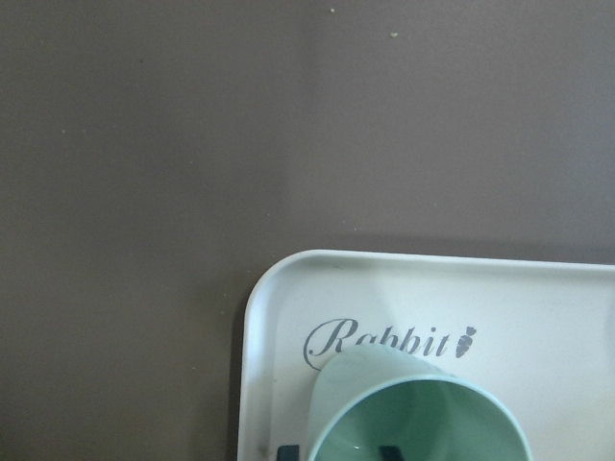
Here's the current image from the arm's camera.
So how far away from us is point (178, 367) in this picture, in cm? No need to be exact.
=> Around 22 cm.
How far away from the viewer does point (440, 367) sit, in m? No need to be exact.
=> Around 0.23 m.
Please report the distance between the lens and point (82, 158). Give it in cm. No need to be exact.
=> Around 21 cm.
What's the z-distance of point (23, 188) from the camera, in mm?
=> Around 210 mm.
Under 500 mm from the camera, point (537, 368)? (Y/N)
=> Y.
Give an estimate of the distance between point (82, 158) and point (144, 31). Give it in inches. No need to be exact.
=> Around 3 in.
